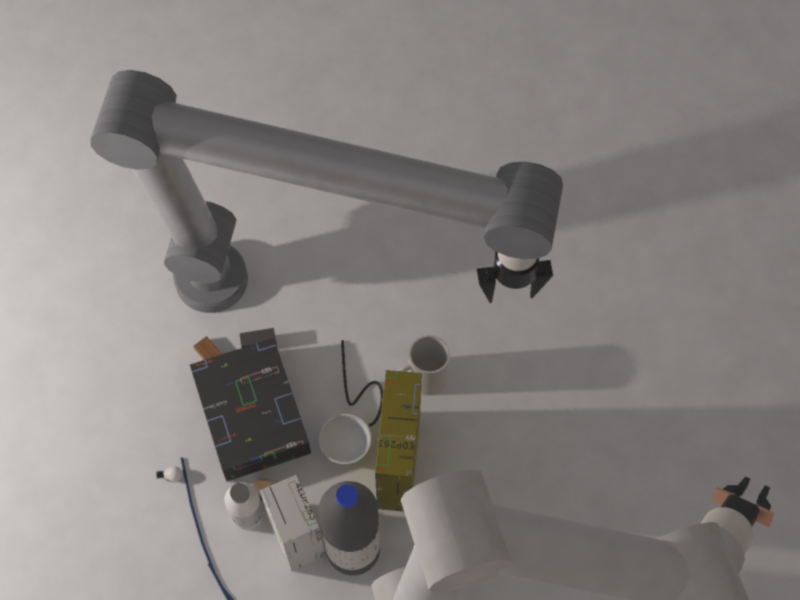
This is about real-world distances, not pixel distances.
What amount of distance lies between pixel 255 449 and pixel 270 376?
0.424 feet

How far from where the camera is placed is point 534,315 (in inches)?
95.69

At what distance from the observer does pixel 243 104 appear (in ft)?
8.563

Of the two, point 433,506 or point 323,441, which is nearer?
point 433,506

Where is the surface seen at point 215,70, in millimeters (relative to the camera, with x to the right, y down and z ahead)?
(-351, -437, 2641)

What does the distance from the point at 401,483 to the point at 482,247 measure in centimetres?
53.1

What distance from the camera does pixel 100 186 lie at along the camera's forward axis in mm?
2537

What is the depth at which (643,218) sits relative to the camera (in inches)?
98.81

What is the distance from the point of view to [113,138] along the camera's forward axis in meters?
1.938

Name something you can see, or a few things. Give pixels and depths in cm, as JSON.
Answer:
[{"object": "bottle", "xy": [350, 527], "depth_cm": 201.5}]

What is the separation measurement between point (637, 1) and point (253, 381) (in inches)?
42.60

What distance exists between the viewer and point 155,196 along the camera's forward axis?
211.4 cm

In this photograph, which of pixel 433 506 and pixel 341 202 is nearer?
pixel 433 506

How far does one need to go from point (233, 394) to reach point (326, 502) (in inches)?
13.94

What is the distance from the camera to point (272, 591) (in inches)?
87.82

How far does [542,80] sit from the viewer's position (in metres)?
2.632

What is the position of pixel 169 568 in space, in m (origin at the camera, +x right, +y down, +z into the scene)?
(-0.373, 0.435, 2.246)

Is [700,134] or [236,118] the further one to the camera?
[700,134]
